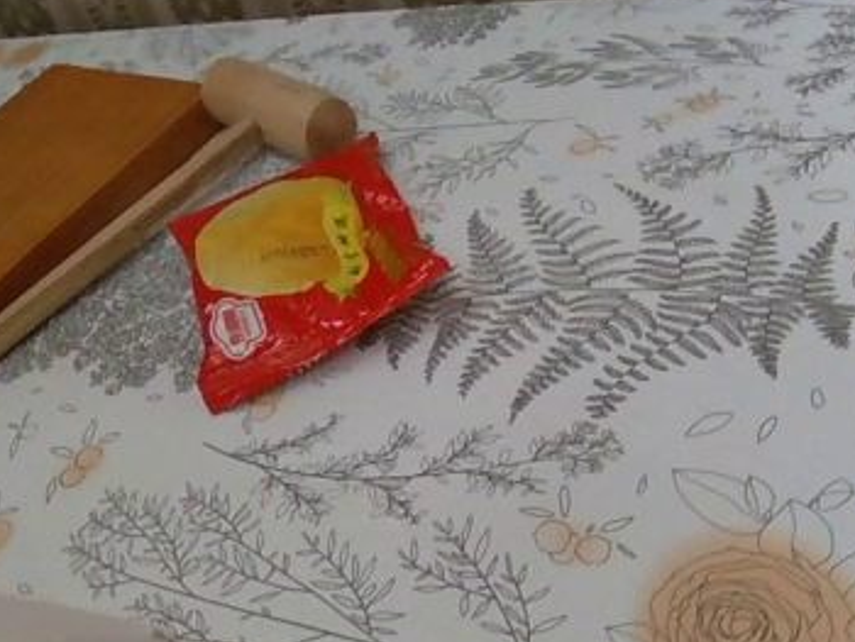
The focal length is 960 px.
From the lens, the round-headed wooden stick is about 0.359 metres away.
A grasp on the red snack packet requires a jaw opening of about 0.080 metres.
